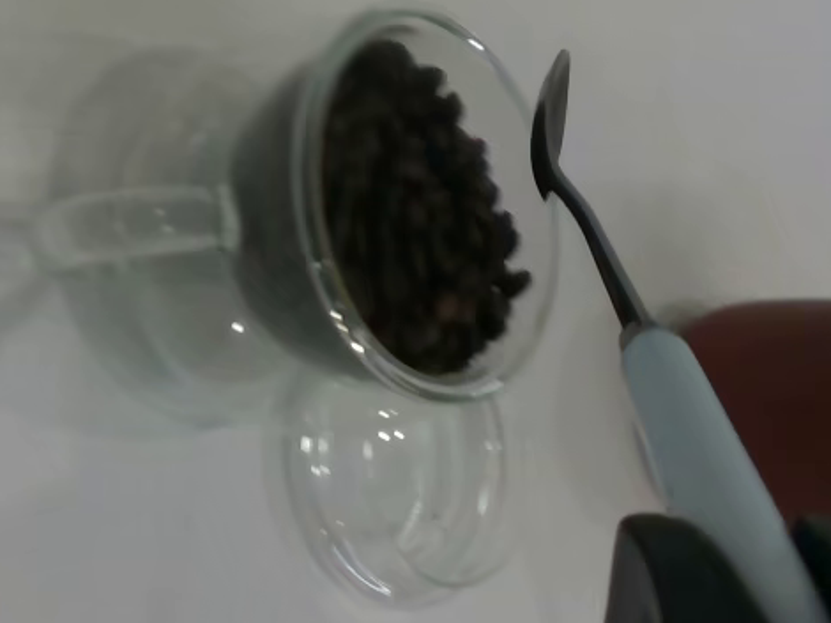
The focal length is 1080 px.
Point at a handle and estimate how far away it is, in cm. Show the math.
Pixel: (99, 229)
Opposite edges: (130, 190), (137, 257)
Span in pixels = √((137 - 130)² + (257 - 190)²) = 67 px
Actual span ≈ 1.3 cm
Depth = focal length × actual span / span in pixels = 1080 × 1.3 / 67 = 21.0 cm
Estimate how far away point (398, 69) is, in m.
0.244
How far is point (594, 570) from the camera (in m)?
0.401
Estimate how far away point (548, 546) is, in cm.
38.3
